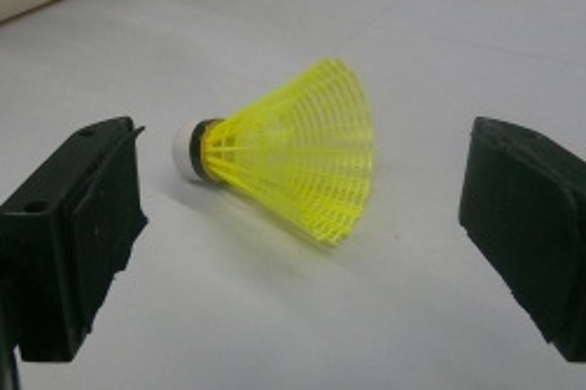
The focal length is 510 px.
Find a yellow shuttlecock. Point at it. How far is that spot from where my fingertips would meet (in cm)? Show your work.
Where the fingertips would meet: pixel (300, 167), depth ≈ 11.2 cm
Yellow shuttlecock: pixel (290, 150), depth ≈ 19.2 cm
Forward = object depth − fingertip depth = 19.2 − 11.2 = 8.0 cm
Right of the fingertips ≈ 0.3 cm
Down from the fingertips ≈ -0.1 cm
Distance = √(forward² + right² + down²) = √(8.0² + 0.3² + (-0.1)²) = 8.0 cm
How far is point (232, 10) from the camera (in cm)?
38.9
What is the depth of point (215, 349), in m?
0.15
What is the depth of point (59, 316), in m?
0.07
